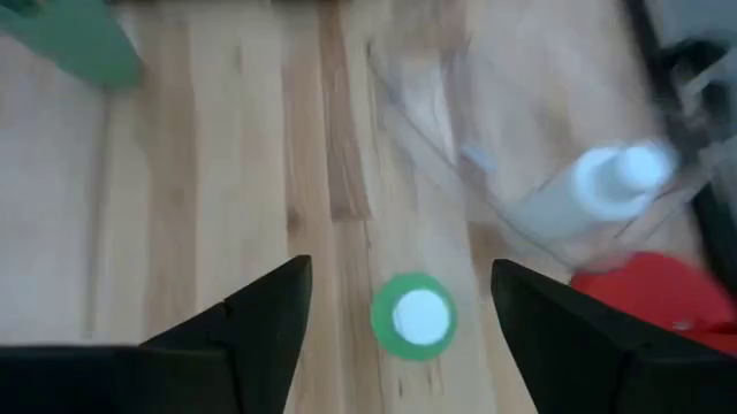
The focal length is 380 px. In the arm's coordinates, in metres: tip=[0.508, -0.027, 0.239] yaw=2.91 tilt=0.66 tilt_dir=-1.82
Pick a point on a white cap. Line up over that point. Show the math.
White cap: at (420, 315)
Where the gripper would land: (375, 308)
Gap right in the picture ~ 0.017 m
Gap up in the picture ~ -0.010 m
Picture right, in the arm's axes = (cos(yaw), sin(yaw)) = (cos(2.91), sin(2.91)) = (-0.973, 0.230)
Picture up, in the arm's axes = (-sin(yaw), cos(yaw)) = (-0.230, -0.973)
Move = gap right * picture right + gap up * picture up = 0.017 * (-0.973, 0.230) + (-0.010) * (-0.230, -0.973) = (-0.014, 0.014) m
Goal = tip + move = (0.508, -0.027) + (-0.014, 0.014) = (0.494, -0.013) m
Distance to move = sqrt((-0.014)**2 + 0.014**2) = 0.01980 m
Lined up to begin with (within 0.02 m)? 0.01980 < 0.02, so yes
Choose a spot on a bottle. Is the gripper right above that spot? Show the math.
Bottle: at (602, 191)
Where the gripper would land: (375, 308)
Gap right in the picture ~ 0.130 m
Gap up in the picture ~ 0.062 m
Picture right, in the arm's axes = (cos(yaw), sin(yaw)) = (cos(2.91), sin(2.91)) = (-0.973, 0.230)
Picture up, in the arm's axes = (-sin(yaw), cos(yaw)) = (-0.230, -0.973)
Move = gap right * picture right + gap up * picture up = 0.130 * (-0.973, 0.230) + 0.062 * (-0.230, -0.973) = (-0.141, -0.030) m
Goal = tip + move = (0.508, -0.027) + (-0.141, -0.030) = (0.367, -0.057) m
Distance to move = sqrt((-0.141)**2 + (-0.030)**2) = 0.144 m
Lined up (within 0.02 m)? 0.144 >= 0.02, so no
